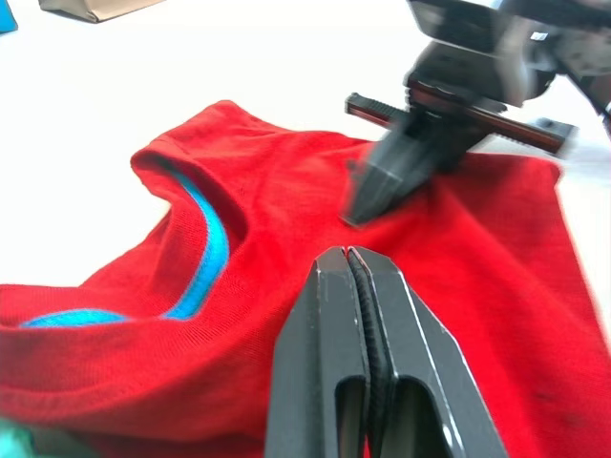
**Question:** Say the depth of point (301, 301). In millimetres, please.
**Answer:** Roughly 70 mm.

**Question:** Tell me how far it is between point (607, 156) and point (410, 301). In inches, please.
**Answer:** I'd say 11 in.

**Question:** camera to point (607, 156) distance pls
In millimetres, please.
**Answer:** That's 253 mm.

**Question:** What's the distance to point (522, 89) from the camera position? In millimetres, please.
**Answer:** The camera is 173 mm from point (522, 89).

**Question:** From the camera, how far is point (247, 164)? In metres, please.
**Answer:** Approximately 0.20 m.

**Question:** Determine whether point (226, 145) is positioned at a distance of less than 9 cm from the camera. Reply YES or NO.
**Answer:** NO.

